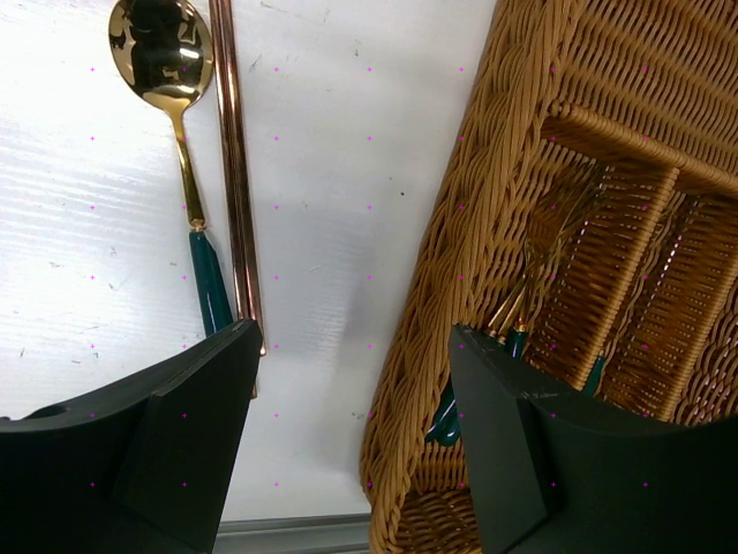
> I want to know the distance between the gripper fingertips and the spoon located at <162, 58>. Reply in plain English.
Right now, the spoon located at <162, 58> is 13cm from the gripper tips.
